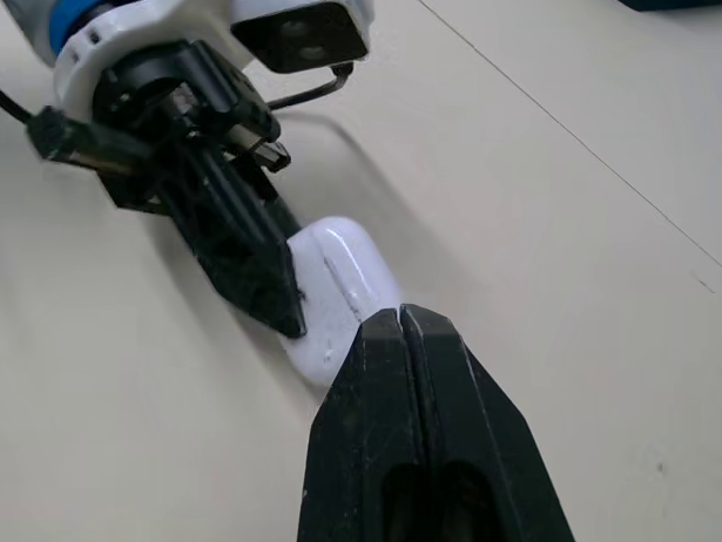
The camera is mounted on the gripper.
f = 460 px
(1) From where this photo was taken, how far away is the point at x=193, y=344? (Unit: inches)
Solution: Roughly 7.3 inches.
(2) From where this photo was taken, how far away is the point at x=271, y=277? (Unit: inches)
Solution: Roughly 5.4 inches.
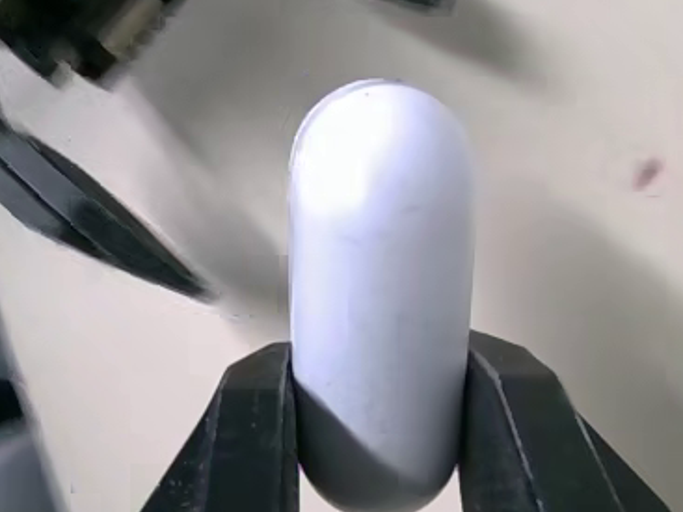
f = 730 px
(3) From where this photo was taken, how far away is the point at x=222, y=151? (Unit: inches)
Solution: Roughly 8.0 inches.
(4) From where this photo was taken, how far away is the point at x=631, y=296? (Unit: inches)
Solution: Roughly 5.7 inches.
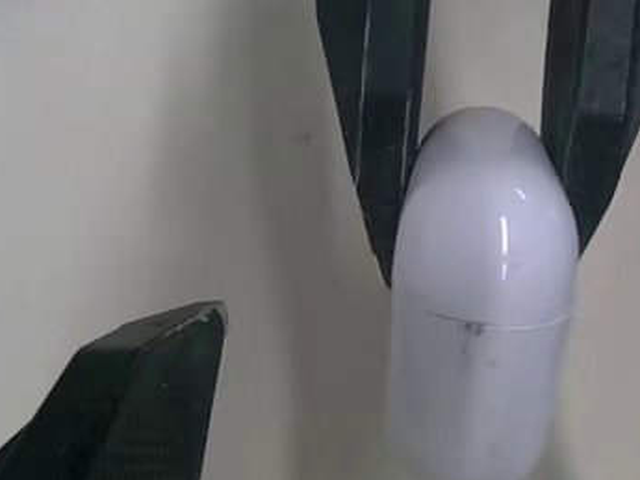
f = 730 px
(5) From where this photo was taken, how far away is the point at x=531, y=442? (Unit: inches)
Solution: Roughly 2.8 inches.
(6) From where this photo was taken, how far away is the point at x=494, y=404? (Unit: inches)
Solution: Roughly 2.6 inches.
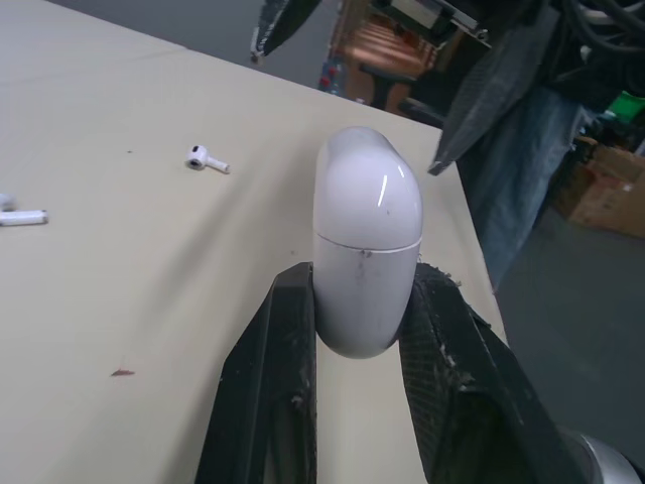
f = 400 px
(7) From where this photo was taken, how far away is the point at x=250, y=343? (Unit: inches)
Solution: Roughly 2.6 inches.
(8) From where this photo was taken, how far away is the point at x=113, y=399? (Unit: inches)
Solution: Roughly 5.1 inches.
